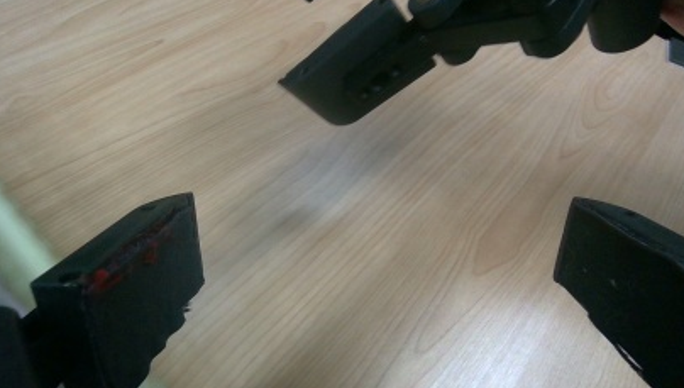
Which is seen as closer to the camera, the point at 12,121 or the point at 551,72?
the point at 12,121

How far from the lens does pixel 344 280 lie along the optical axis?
0.203 metres

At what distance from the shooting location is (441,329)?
0.195 metres

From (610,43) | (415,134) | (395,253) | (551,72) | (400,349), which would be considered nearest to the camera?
(610,43)

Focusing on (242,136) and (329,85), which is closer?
(329,85)

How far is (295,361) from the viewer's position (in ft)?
0.584

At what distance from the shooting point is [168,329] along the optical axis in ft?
0.221

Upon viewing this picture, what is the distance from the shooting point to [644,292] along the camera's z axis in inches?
2.66

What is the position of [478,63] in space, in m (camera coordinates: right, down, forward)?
(0.120, -0.114, 0.321)

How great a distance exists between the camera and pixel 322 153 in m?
0.248

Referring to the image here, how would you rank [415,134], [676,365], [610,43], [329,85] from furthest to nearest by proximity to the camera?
[415,134], [610,43], [329,85], [676,365]

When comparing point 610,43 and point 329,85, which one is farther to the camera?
point 610,43

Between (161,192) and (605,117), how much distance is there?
34.4 centimetres

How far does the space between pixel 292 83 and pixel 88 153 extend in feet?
0.612

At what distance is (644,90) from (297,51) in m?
0.313

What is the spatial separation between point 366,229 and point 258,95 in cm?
12.9

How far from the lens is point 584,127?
295 mm

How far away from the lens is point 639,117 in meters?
0.309

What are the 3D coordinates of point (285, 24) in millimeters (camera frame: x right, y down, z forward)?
(-49, -146, 317)

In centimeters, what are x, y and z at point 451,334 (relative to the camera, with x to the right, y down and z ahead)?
(5.8, 7.5, 19.4)

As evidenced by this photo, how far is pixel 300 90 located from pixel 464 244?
0.161 metres

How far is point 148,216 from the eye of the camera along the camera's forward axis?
70mm

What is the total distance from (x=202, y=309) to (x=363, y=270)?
8.7cm
